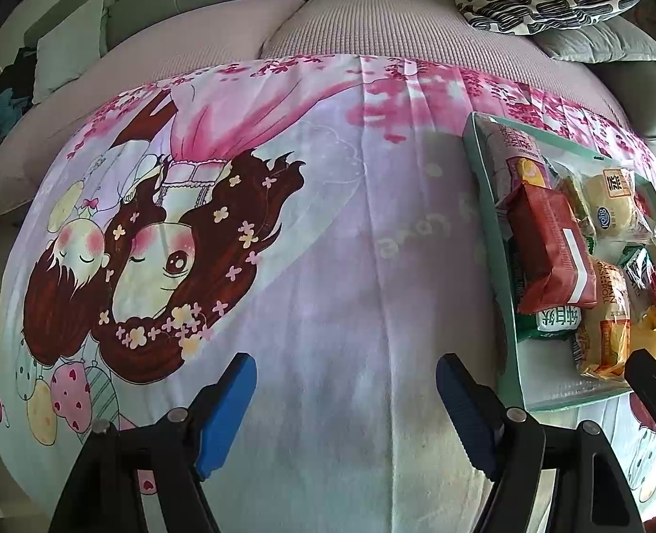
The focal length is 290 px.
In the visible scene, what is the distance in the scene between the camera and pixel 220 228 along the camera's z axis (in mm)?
196

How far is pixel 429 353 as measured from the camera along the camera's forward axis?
0.153 metres

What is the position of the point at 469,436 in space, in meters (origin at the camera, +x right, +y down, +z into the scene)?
(0.045, 0.054, 0.071)

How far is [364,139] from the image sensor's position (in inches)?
8.80

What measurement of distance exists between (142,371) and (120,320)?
0.151 feet

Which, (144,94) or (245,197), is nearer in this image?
(245,197)

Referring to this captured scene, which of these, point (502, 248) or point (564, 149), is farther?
point (564, 149)

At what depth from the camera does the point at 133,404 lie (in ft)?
0.482

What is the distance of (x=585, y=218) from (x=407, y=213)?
13.9 centimetres

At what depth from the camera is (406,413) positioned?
14.0cm

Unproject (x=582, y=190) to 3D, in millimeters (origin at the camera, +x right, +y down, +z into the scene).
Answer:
(187, -61, 144)

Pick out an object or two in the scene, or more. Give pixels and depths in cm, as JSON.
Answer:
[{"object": "bare pink cartoon cloth", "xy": [327, 251], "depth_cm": 18.4}]

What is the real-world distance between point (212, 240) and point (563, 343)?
260 mm

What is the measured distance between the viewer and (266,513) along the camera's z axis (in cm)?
11.9

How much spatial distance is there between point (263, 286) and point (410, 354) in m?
0.098

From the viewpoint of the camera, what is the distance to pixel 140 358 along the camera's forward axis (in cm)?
16.1

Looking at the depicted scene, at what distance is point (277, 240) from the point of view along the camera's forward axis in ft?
0.621

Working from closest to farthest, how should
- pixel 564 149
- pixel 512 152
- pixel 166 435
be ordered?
pixel 166 435, pixel 512 152, pixel 564 149
